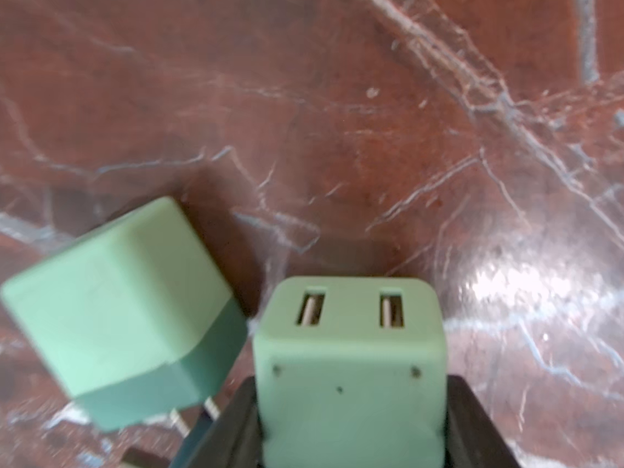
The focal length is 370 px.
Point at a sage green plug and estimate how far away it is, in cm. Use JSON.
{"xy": [128, 315], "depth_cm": 8.4}
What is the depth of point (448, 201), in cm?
9.4
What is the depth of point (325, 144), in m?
0.09
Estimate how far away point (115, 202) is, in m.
0.10
